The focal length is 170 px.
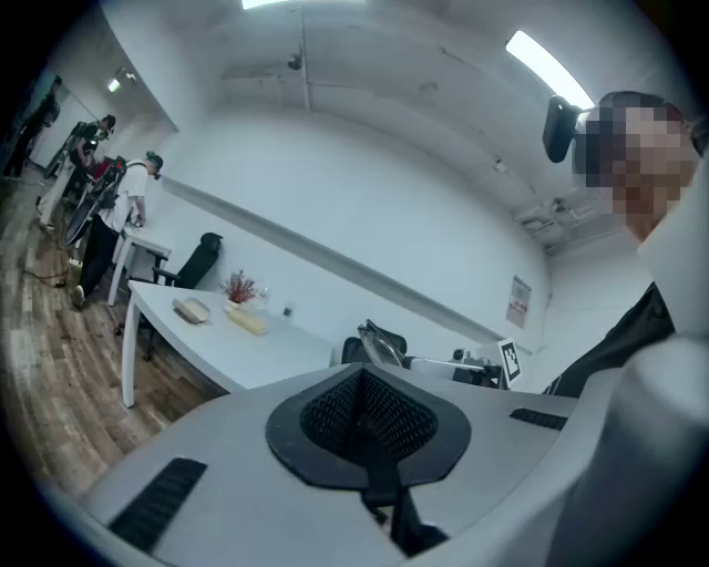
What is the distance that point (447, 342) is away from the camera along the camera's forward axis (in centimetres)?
149.3

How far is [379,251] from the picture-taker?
139.7 centimetres

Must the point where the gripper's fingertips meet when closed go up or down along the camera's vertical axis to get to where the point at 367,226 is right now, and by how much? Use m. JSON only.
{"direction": "up", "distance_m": 0.541}

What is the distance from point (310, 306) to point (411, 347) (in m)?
0.99

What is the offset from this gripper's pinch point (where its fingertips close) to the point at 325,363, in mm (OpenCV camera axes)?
(-194, 405, 768)

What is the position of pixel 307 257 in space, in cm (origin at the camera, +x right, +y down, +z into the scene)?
(-45.6, -22.5, 145.8)

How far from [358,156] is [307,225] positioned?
0.93 m

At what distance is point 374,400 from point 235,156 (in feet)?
7.80

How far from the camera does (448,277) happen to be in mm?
1447

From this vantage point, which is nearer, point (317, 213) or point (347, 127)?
point (317, 213)

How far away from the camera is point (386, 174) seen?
4.895ft

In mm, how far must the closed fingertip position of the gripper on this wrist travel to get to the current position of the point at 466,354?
213

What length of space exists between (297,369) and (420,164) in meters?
2.13

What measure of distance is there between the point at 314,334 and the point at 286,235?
37.07 inches

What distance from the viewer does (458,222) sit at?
60.14 inches

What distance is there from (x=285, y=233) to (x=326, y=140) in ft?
3.71

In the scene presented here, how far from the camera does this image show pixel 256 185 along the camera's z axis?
4.402ft

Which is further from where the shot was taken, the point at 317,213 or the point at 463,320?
the point at 463,320

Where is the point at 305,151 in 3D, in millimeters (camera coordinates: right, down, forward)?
(-550, -1365, 1432)

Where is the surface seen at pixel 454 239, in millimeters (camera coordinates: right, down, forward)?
(953, -424, 1499)

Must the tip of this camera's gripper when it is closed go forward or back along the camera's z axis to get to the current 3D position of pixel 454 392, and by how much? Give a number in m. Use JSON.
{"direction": "back", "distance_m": 0.040}

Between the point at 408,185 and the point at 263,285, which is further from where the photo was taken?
the point at 408,185

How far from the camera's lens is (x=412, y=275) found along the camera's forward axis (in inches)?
55.45

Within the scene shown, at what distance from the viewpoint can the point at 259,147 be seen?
1389mm

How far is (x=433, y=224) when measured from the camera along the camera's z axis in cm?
148.8
